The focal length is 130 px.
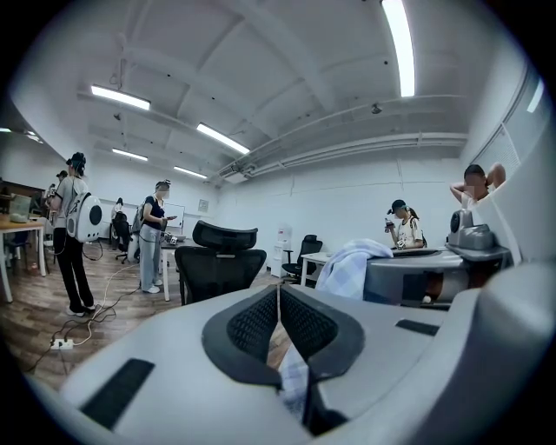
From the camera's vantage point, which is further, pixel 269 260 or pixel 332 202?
pixel 269 260

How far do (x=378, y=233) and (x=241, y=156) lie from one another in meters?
4.038

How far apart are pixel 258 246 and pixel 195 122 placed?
12.238 feet

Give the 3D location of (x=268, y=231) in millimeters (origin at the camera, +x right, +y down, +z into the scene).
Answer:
(-245, 276, 3601)

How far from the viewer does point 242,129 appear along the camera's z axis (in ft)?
9.319

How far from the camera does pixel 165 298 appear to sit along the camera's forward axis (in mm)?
1241

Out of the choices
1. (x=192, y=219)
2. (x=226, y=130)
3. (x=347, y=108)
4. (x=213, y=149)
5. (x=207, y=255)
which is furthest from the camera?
(x=192, y=219)

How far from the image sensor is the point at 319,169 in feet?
9.526

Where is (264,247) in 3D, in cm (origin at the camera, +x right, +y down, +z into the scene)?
(-37.2, 72.4, 363.9)

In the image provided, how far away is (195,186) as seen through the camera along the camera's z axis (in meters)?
4.649

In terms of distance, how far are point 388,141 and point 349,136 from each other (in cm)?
99.6

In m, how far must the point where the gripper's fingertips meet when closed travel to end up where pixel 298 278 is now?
2.651

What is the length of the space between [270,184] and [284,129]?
5.149ft

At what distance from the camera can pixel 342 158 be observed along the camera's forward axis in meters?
2.567

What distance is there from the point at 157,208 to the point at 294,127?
3.283 metres

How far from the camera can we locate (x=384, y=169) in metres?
2.010

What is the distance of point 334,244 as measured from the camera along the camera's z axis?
2479 mm

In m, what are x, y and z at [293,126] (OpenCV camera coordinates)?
(0.379, -2.334, 2.780)

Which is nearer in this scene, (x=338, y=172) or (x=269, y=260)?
(x=338, y=172)

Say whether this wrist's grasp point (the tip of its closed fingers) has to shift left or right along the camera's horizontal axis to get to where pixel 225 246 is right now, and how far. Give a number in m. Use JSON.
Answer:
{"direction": "left", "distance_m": 0.247}

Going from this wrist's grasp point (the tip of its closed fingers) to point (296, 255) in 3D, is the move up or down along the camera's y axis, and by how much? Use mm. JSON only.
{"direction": "down", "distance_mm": 730}

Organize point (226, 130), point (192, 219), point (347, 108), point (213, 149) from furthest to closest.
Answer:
point (192, 219), point (213, 149), point (226, 130), point (347, 108)

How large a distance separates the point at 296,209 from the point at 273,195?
3.085ft

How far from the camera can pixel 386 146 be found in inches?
65.82

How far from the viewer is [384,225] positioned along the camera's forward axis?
76.83 inches

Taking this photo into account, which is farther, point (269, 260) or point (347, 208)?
point (269, 260)

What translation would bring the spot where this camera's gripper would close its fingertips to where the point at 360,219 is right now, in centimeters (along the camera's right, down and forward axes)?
(154.5, -9.6, 212.3)
